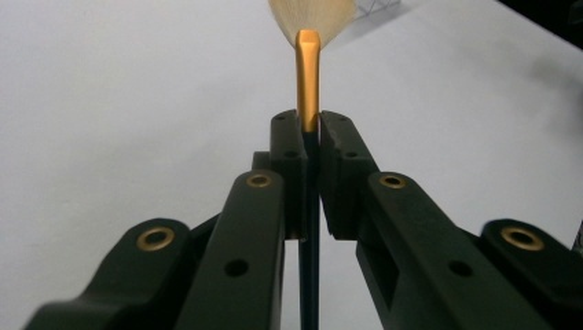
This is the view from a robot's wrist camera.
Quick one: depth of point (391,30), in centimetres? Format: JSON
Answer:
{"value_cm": 36.2}
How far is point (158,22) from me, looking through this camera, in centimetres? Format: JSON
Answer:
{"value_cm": 27.3}
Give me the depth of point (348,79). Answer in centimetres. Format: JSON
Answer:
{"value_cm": 29.1}
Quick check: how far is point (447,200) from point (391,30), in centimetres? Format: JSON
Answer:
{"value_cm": 22.9}
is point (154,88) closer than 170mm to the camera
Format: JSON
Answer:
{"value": false}
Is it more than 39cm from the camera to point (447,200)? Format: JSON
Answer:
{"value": false}
